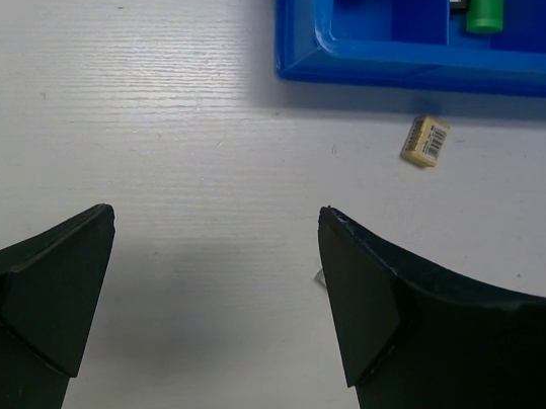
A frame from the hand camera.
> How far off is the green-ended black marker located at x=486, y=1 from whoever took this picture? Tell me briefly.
Maybe 27.8 cm.
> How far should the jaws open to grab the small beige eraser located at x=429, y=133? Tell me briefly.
Just about 2.4 cm.
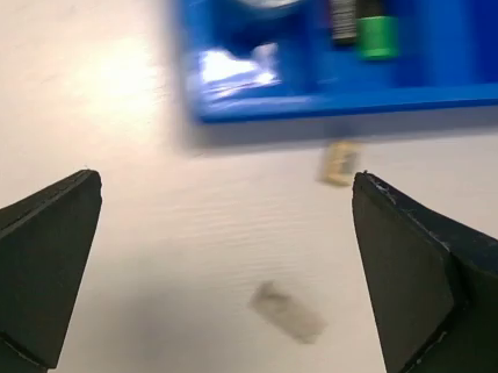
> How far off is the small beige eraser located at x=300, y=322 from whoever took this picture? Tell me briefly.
Maybe 34.5 cm.
